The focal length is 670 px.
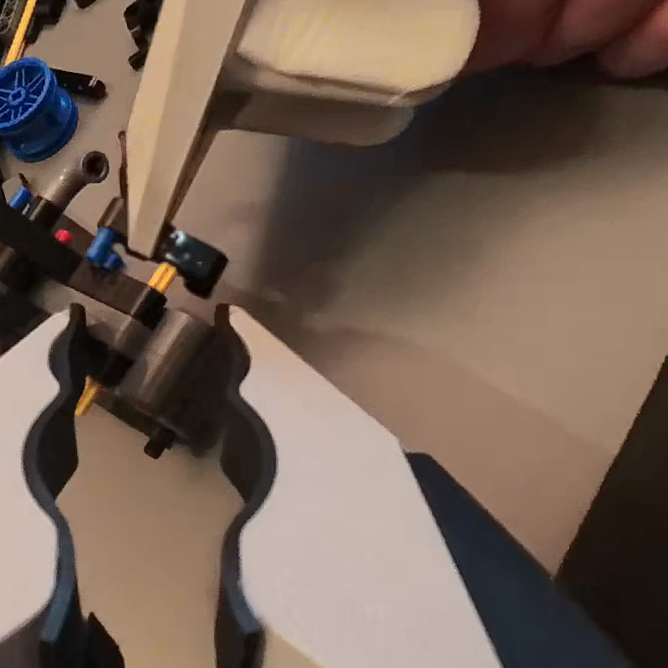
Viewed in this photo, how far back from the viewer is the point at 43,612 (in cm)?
6.3

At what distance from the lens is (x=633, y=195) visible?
7.47 inches

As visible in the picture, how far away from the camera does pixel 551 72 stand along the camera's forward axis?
0.209 m

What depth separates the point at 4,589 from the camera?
65mm

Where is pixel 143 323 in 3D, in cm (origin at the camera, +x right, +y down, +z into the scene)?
(-4.3, -0.2, 14.4)

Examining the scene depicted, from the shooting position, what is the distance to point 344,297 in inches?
7.55

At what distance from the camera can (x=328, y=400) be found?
0.107m

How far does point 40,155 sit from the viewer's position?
0.234 m

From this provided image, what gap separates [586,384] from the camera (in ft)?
0.564

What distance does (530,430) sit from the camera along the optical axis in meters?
0.170
